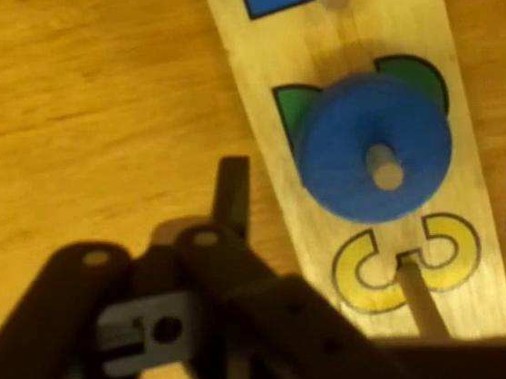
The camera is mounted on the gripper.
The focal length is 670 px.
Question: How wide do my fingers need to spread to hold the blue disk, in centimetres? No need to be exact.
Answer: 4

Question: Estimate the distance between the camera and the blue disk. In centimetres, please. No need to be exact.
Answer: 16

